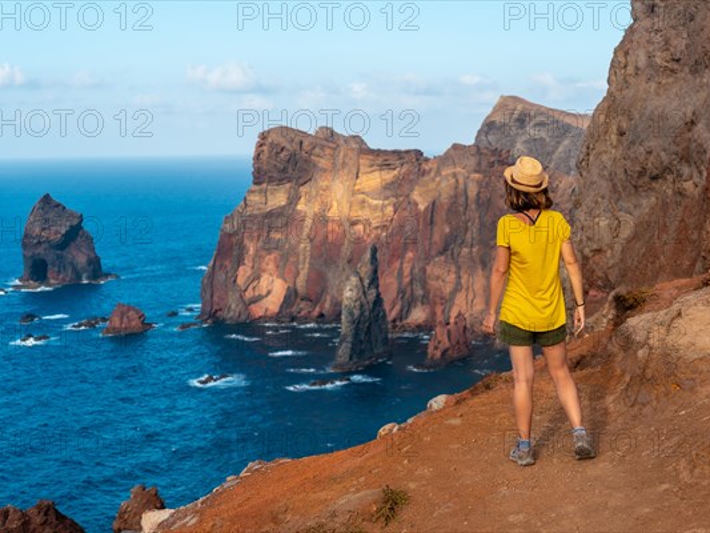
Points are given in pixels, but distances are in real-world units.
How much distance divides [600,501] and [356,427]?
62297 mm

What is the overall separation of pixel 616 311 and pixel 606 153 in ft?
48.2

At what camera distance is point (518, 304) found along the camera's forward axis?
39.0 feet

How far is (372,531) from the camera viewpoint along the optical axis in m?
11.7

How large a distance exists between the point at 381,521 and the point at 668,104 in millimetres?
21041

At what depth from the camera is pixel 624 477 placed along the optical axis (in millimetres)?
11233

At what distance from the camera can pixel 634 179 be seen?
2990 cm

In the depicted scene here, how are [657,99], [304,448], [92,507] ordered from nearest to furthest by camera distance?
[657,99] < [92,507] < [304,448]

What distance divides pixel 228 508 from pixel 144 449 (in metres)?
55.4

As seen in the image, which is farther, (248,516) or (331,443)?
(331,443)

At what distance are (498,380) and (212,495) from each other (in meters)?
6.62

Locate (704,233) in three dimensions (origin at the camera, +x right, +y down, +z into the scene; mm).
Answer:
(9672, -904, 24458)

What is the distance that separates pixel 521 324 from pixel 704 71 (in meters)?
18.7

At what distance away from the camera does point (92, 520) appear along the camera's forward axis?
5492 centimetres

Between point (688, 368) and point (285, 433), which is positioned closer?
point (688, 368)

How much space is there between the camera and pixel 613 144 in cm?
3196

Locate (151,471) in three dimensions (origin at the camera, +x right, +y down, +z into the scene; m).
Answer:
(-14.62, 14.67, 63.87)

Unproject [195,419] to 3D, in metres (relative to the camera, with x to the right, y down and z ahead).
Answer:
(-13.63, 13.01, 75.89)

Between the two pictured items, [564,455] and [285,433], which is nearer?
[564,455]

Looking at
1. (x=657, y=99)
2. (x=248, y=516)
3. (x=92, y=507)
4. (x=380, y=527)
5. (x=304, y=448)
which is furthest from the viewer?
(x=304, y=448)

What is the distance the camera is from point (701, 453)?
11.0 metres

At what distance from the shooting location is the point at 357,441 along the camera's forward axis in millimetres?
68191

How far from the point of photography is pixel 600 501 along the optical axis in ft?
35.2
